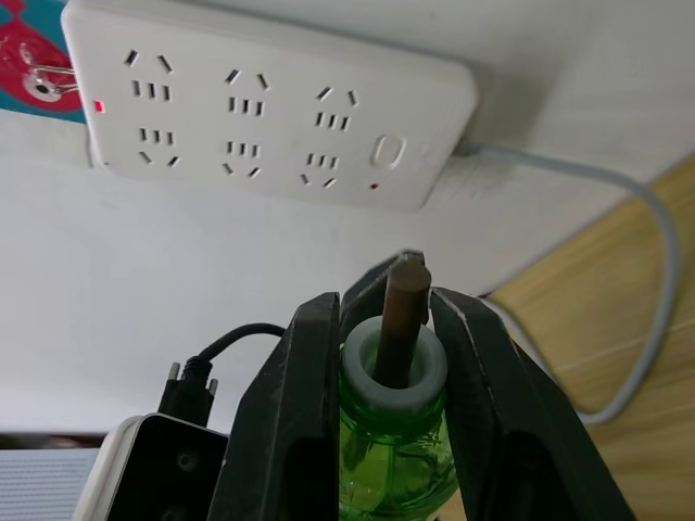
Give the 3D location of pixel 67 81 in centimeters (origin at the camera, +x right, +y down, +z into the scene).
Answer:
(-14.5, -9.3, 21.4)

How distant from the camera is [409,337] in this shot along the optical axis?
7.8 cm

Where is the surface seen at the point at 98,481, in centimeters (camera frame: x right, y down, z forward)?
(-7.4, 6.5, 12.3)

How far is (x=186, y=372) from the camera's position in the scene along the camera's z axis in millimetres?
181

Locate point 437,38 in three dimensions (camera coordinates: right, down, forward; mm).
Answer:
(42, -105, 197)

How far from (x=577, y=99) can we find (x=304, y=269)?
0.870ft

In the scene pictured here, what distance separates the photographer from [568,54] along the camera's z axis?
20.6cm

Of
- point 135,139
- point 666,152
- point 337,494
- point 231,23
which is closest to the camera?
point 337,494

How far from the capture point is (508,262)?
397mm

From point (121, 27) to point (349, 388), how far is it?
0.583 ft

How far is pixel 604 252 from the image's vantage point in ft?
1.040

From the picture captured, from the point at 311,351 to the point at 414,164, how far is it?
0.181 metres

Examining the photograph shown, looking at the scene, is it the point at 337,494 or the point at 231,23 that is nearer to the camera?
the point at 337,494

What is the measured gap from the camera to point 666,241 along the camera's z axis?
10.62 inches

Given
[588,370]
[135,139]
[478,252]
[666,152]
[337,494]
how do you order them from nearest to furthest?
1. [337,494]
2. [135,139]
3. [666,152]
4. [588,370]
5. [478,252]

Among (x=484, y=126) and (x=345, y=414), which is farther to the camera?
(x=484, y=126)

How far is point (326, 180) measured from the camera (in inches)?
9.51

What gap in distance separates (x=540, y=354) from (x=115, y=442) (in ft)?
1.117

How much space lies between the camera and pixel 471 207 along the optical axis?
0.320 m

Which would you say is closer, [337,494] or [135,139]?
[337,494]

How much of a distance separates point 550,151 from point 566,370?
0.597 feet

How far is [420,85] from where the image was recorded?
0.648 ft

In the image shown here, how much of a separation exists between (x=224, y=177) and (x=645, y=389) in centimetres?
29.9
